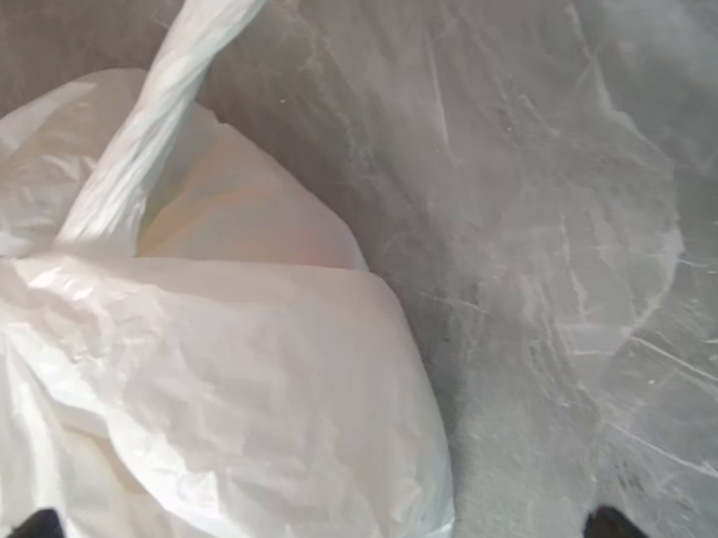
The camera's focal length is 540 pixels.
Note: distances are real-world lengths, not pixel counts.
- Distance, point (571, 313) to point (691, 491)?
- about 9.1 centimetres
- Checking: how far is point (597, 489) from point (518, 131)?
- about 16.3 centimetres
- Judge whether point (597, 489) lies more than 10 centimetres away from the camera. True or false?
- true
- how far away is point (81, 387) from the camera in this shot
- about 13.7 centimetres
- How far is it from point (81, 387) over to point (680, 440)?
- about 25.7 centimetres
- From where this photo was taken, how far away is point (536, 292)?
- about 26.7 centimetres
- Depth reading at point (571, 313)?
- about 26.5 centimetres
